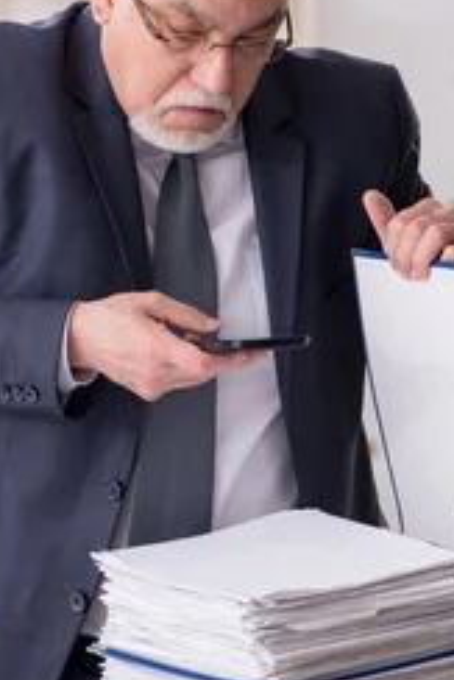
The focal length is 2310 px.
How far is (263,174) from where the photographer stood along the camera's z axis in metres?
2.18

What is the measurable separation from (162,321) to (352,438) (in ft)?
1.22

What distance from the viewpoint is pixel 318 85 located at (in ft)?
7.42

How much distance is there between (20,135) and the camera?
2.14 meters

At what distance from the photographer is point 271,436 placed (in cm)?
216

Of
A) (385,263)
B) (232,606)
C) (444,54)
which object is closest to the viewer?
(232,606)

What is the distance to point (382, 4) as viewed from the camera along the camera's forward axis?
746 cm

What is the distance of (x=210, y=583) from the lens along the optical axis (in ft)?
5.71

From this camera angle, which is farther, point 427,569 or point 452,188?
point 452,188

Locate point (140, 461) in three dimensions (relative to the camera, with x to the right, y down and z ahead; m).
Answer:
(-0.08, 0.11, 2.11)

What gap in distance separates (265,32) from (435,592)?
53cm

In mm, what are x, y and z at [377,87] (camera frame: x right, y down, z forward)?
(149, -250, 2302)

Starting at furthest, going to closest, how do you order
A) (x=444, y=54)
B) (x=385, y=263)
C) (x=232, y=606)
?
1. (x=444, y=54)
2. (x=385, y=263)
3. (x=232, y=606)

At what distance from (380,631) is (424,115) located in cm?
581

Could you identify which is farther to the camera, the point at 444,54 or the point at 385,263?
the point at 444,54

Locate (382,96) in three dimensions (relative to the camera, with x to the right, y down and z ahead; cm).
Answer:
(15, -24, 230)

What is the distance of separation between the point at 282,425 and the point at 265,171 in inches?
9.4

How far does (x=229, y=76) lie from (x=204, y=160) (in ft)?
0.63

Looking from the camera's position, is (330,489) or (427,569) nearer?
(427,569)

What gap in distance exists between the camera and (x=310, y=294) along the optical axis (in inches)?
85.9

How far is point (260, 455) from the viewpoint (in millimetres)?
2158

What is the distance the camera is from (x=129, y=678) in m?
1.83

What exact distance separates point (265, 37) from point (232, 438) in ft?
1.25
